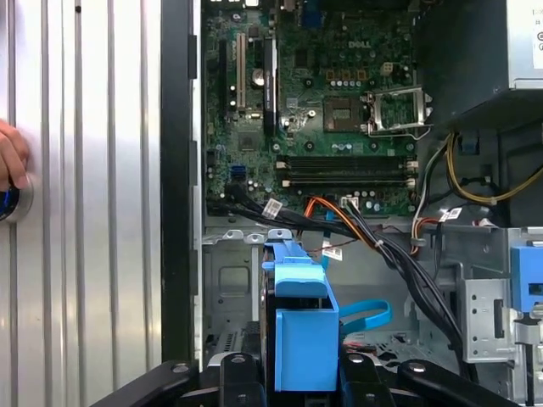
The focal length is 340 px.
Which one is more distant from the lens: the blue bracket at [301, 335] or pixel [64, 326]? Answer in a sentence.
I think pixel [64, 326].

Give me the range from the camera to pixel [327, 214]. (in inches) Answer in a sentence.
Its depth is about 14 inches.

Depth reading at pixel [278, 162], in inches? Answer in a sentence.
It's roughly 14 inches from the lens.

